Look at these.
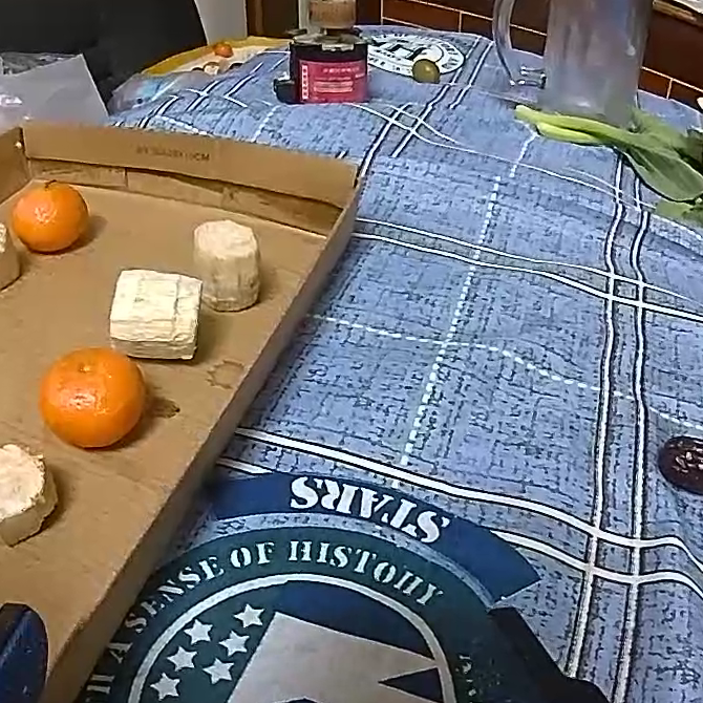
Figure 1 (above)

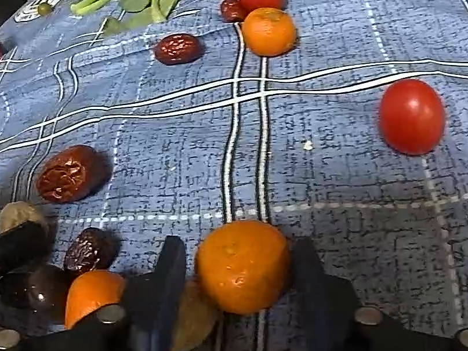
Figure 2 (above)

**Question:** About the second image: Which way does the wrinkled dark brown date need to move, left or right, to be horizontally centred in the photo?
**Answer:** right

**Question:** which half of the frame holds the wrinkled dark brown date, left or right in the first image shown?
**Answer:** right

